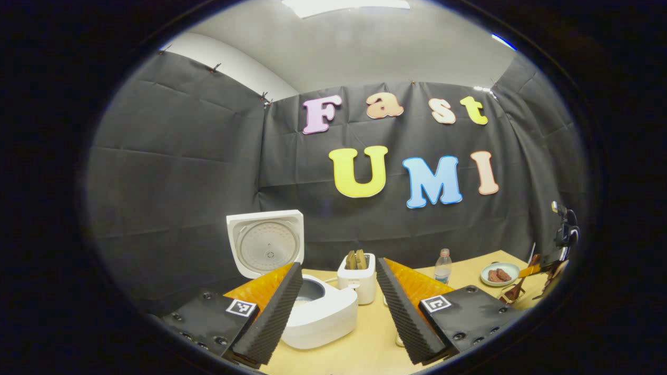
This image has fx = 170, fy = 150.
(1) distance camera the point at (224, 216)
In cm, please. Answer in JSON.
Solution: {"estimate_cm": 86.8}
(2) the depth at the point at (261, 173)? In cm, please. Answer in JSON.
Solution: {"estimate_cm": 118.1}
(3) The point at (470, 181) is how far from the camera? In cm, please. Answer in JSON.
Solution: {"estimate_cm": 73.4}
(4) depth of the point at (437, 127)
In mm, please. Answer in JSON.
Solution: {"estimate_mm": 825}
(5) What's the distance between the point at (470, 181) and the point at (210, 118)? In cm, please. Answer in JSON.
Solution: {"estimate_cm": 164.9}
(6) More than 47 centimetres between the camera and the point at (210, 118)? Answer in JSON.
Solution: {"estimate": true}
